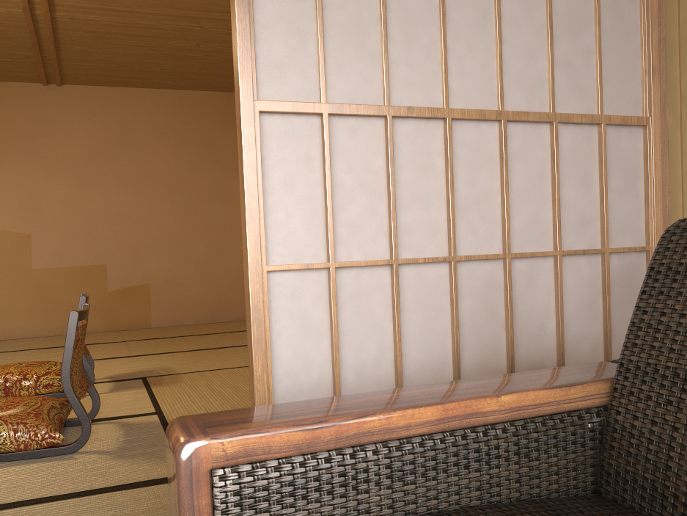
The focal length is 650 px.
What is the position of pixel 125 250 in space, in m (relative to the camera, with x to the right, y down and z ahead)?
(-2.26, -0.07, 6.73)

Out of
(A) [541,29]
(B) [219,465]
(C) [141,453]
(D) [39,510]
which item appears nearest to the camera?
(B) [219,465]

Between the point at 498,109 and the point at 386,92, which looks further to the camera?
the point at 498,109

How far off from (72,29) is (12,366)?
9.00 feet

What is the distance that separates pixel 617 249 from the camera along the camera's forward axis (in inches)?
58.5

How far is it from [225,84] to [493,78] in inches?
174

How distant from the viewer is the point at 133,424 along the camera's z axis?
2852 mm

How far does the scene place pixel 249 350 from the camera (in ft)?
3.92

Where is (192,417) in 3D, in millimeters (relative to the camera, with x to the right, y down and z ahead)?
(-192, 203, 821)

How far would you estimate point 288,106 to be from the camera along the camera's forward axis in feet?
3.95

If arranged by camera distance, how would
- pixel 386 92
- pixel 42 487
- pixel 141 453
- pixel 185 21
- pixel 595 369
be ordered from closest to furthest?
pixel 595 369, pixel 386 92, pixel 42 487, pixel 141 453, pixel 185 21

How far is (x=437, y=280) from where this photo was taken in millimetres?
2751

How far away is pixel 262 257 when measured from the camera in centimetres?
118

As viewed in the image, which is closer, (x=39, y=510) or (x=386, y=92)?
(x=386, y=92)

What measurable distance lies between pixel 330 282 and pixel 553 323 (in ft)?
6.27

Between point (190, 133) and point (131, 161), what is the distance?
0.69m

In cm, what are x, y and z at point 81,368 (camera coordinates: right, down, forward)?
(-110, 46, 270)

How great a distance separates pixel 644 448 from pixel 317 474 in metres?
0.43

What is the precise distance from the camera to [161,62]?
5.93m

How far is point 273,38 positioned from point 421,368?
1.42 m

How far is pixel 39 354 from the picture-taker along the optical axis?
17.1 feet

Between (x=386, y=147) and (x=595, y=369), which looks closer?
(x=595, y=369)

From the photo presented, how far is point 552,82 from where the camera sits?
1.43 meters
